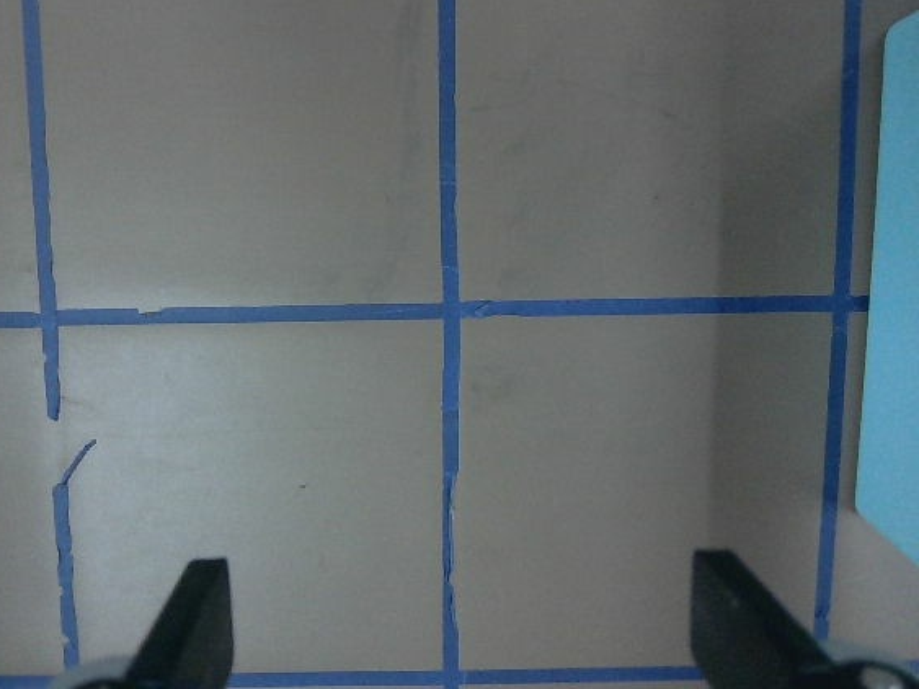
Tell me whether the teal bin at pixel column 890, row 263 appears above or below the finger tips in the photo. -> In the photo, the teal bin at pixel column 890, row 263 is above the finger tips.
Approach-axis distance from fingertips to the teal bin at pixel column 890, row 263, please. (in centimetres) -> Estimated 27.9 cm.
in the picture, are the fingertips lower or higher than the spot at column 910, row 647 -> The fingertips are higher in the picture.
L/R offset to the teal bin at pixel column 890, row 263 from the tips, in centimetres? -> 27.0 cm to the right, more or less.
